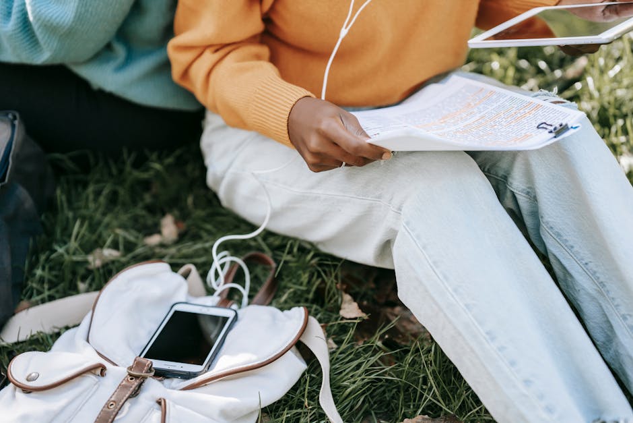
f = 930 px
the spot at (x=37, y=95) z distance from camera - 139 centimetres
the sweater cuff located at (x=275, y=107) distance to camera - 114 centimetres
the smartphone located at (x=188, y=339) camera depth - 115 centimetres
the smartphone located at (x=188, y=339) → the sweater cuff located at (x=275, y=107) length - 31 centimetres
